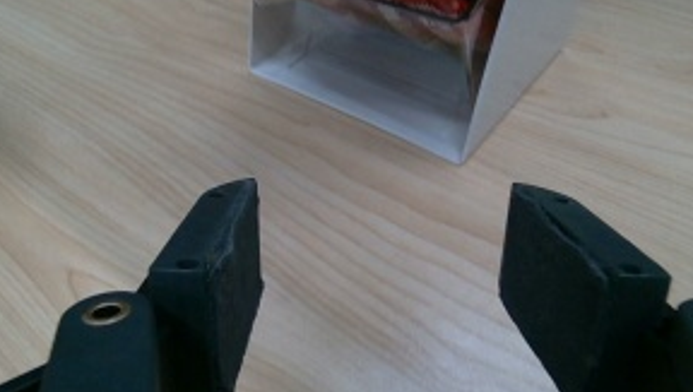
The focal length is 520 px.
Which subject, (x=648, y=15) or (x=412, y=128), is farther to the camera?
(x=648, y=15)

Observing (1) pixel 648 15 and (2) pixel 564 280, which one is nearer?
(2) pixel 564 280

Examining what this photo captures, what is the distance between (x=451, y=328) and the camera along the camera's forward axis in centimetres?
18.7

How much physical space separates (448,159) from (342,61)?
3.80 inches

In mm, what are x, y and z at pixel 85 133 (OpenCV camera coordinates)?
(-135, -32, 268)

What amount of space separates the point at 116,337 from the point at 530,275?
0.221 ft

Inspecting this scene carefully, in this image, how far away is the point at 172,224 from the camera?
22.4 centimetres

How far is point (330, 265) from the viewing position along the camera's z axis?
207 millimetres

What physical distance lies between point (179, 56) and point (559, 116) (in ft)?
0.720

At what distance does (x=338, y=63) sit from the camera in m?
0.301

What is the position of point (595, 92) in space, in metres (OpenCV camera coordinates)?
(0.133, -0.055, 0.282)

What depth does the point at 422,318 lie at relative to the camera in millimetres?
190

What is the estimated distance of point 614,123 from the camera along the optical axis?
0.263 m

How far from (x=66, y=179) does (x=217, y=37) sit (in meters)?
0.136

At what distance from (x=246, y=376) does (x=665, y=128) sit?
230 millimetres

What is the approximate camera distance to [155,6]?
1.188ft

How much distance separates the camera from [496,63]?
22.1cm

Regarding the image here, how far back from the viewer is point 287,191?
0.773ft

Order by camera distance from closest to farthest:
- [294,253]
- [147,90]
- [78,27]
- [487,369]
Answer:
[487,369]
[294,253]
[147,90]
[78,27]

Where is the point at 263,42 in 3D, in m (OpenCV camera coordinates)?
(-0.047, -0.088, 0.298)

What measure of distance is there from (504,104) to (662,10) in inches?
6.72

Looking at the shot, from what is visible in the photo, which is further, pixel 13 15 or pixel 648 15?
pixel 13 15

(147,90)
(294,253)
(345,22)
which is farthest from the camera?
(345,22)
